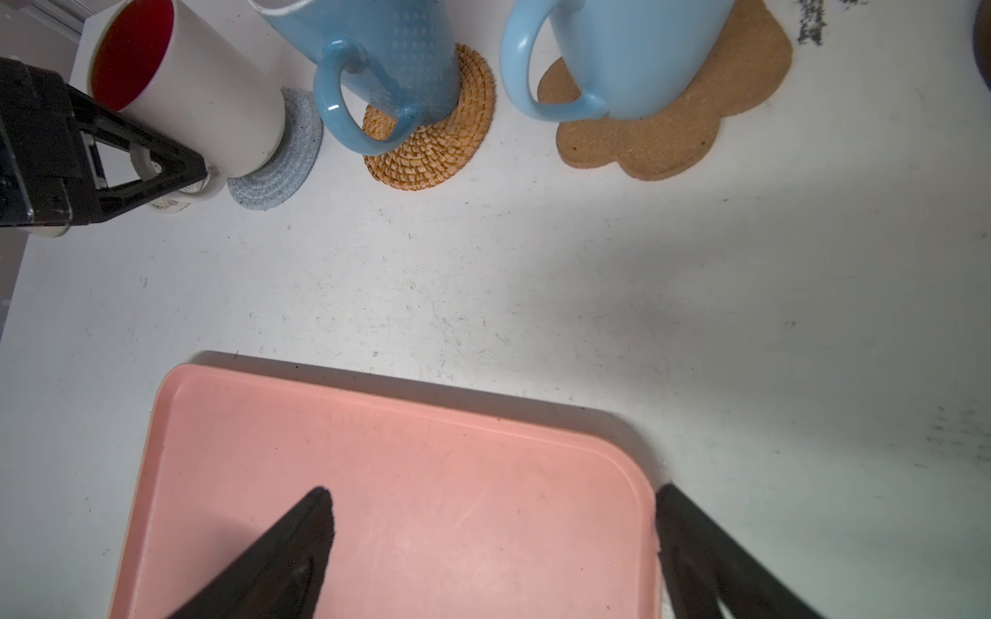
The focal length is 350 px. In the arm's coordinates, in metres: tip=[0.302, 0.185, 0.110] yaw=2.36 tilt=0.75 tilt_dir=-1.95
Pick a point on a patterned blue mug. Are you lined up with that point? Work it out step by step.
Patterned blue mug: pixel (380, 46)
Going straight down, the gripper lands at: (556, 448)
Gap right in the image ≈ -0.067 m
Gap up in the image ≈ 0.183 m
Image right, in the arm's axes = (cos(yaw), sin(yaw)) = (cos(2.36), sin(2.36)) = (-0.710, 0.704)
Image up, in the arm's axes = (-sin(yaw), cos(yaw)) = (-0.704, -0.710)
Move = gap right × image right + gap up × image up = -0.067 × (-0.710, 0.704) + 0.183 × (-0.704, -0.710) = (-0.081, -0.177) m
Target = tip + move = (0.302, 0.185) + (-0.081, -0.177) = (0.221, 0.008) m
Length of the move = √((-0.081)² + (-0.177)²) = 0.195 m
Lined up (within 0.02 m)? 0.195 ≥ 0.02, so no
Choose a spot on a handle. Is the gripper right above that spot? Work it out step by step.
Handle: pixel (511, 54)
Going straight down, the gripper lands at: (556, 448)
Gap right in the image ≈ 0.005 m, after correcting for the viewing angle (in raw pixels, the point is left of the landing spot)
Gap up in the image ≈ 0.137 m
Image right, in the arm's axes = (cos(yaw), sin(yaw)) = (cos(2.36), sin(2.36)) = (-0.710, 0.704)
Image up, in the arm's axes = (-sin(yaw), cos(yaw)) = (-0.704, -0.710)
Move = gap right × image right + gap up × image up = 0.005 × (-0.710, 0.704) + 0.137 × (-0.704, -0.710) = (-0.100, -0.094) m
Target = tip + move = (0.302, 0.185) + (-0.100, -0.094) = (0.202, 0.091) m
Length of the move = √((-0.100)² + (-0.094)²) = 0.137 m
Lined up (within 0.02 m)? 0.137 ≥ 0.02, so no
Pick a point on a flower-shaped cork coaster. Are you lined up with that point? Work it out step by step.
Flower-shaped cork coaster: pixel (658, 145)
Going straight down, the gripper lands at: (556, 448)
Gap right in the image ≈ 0.061 m
Gap up in the image ≈ 0.150 m
Image right, in the arm's axes = (cos(yaw), sin(yaw)) = (cos(2.36), sin(2.36)) = (-0.710, 0.704)
Image up, in the arm's axes = (-sin(yaw), cos(yaw)) = (-0.704, -0.710)
Move = gap right × image right + gap up × image up = 0.061 × (-0.710, 0.704) + 0.150 × (-0.704, -0.710) = (-0.149, -0.064) m
Target = tip + move = (0.302, 0.185) + (-0.149, -0.064) = (0.153, 0.121) m
Length of the move = √((-0.149)² + (-0.064)²) = 0.162 m
Lined up (within 0.02 m)? 0.162 ≥ 0.02, so no
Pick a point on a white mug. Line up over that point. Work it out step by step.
White mug: pixel (166, 71)
Going straight down, the gripper lands at: (556, 448)
Gap right in the image ≈ -0.209 m
Gap up in the image ≈ 0.199 m
Image right, in the arm's axes = (cos(yaw), sin(yaw)) = (cos(2.36), sin(2.36)) = (-0.710, 0.704)
Image up, in the arm's axes = (-sin(yaw), cos(yaw)) = (-0.704, -0.710)
Move = gap right × image right + gap up × image up = -0.209 × (-0.710, 0.704) + 0.199 × (-0.704, -0.710) = (0.008, -0.288) m
Target = tip + move = (0.302, 0.185) + (0.008, -0.288) = (0.310, -0.103) m
Length of the move = √(0.008² + (-0.288)²) = 0.288 m
Lined up before moving (within 0.02 m)? 0.288 ≥ 0.02, so no
